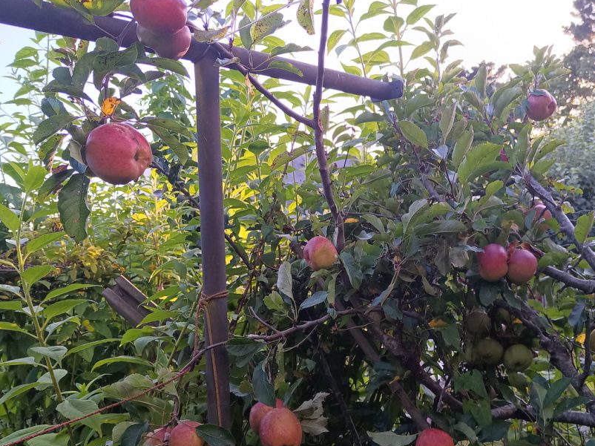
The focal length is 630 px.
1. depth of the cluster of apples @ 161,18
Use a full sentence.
The cluster of apples @ 161,18 is at a depth of 73.0 centimetres.
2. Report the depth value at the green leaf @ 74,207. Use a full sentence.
Looking through the camera, the green leaf @ 74,207 is about 78.1 centimetres away.
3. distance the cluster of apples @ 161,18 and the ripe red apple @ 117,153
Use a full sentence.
The vector from the cluster of apples @ 161,18 to the ripe red apple @ 117,153 has a length of 16.5 centimetres.
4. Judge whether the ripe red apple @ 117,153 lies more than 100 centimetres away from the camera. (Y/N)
N.
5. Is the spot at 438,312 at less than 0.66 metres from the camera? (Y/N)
N.
